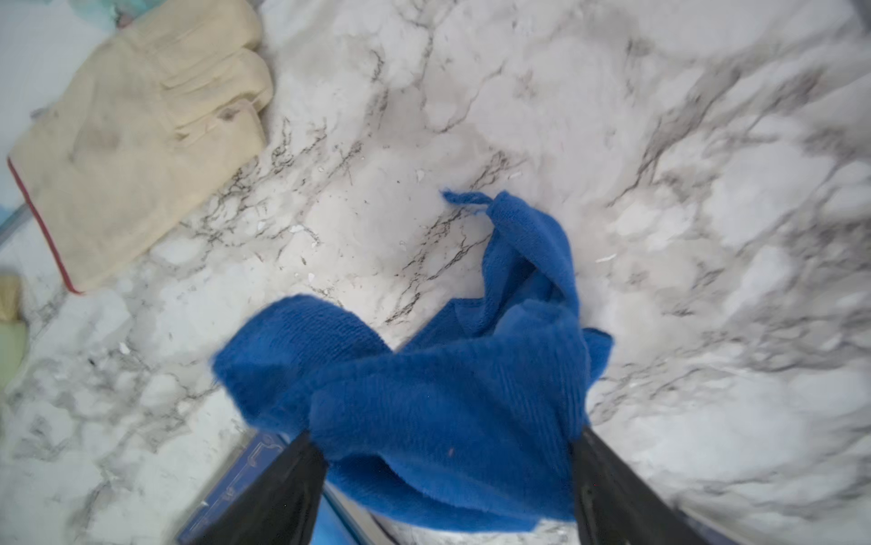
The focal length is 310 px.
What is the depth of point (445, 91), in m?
0.186
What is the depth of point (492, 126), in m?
0.181
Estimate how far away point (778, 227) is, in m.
0.153
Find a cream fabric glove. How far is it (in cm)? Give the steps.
Location: (149, 131)
Edges: (86, 61), (204, 199)
Size in pixels = sqrt((204 - 86)**2 + (199 - 61)**2) = 182 px
Real size ~ 13.1 cm
Depth = focal length * real size / size in pixels = 310 * 13.1 / 182 = 22.3 cm
